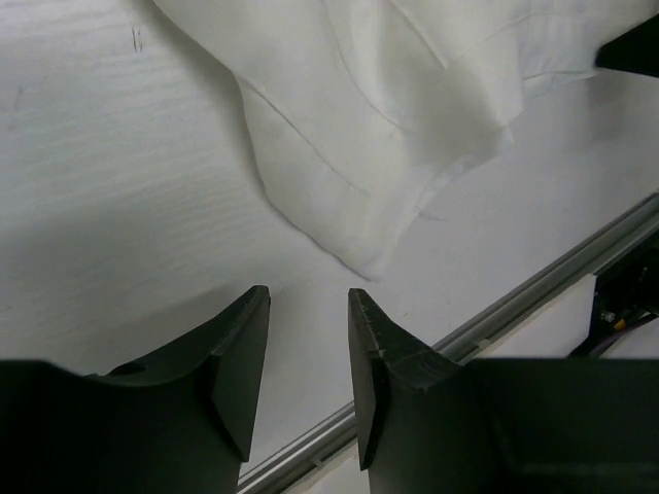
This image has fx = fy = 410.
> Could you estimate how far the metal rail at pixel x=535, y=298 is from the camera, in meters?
The camera is 0.328m from the metal rail at pixel x=535, y=298.
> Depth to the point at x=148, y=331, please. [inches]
6.2in or so.
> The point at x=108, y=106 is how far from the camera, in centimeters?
I'd say 13.0cm.
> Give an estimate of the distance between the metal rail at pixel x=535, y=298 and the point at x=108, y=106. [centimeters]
I get 32.6cm.
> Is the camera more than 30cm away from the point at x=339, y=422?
no
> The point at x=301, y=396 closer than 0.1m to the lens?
no
